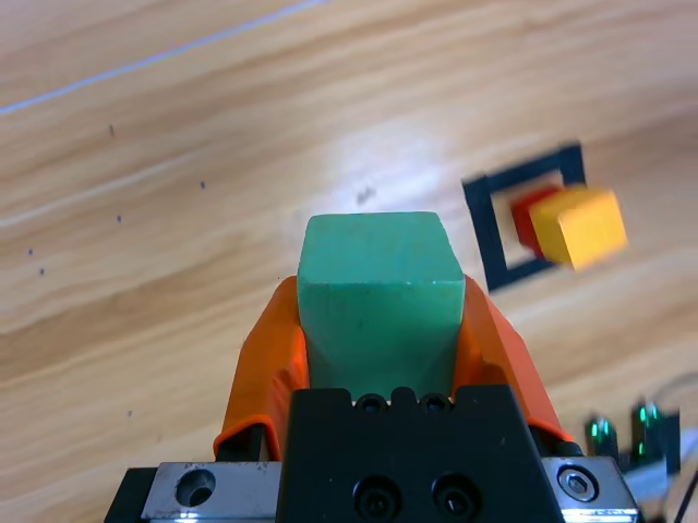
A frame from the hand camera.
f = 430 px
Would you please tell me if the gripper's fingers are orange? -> Yes, the gripper's fingers are orange.
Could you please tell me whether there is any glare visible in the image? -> Yes, there is a soft patch of glare near the middle of the picture.
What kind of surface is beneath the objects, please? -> A light wood-grain surface
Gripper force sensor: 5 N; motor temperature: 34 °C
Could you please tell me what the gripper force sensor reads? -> The gripper force sensor reads 5 N.
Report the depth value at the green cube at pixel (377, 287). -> 10.2 centimeters
